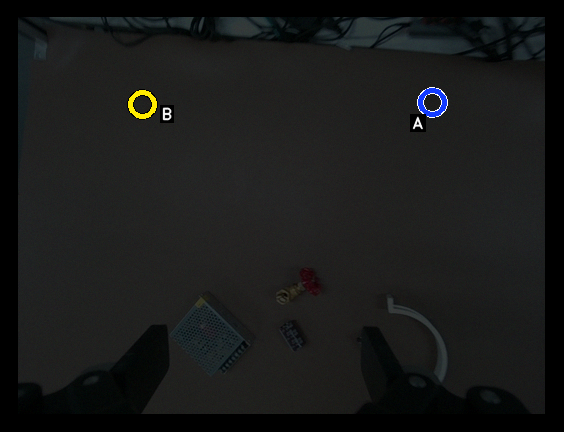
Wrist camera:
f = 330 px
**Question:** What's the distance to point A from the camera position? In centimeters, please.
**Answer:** 55.4

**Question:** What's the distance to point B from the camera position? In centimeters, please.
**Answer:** 66.1

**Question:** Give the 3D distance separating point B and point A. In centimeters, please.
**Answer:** 54.6

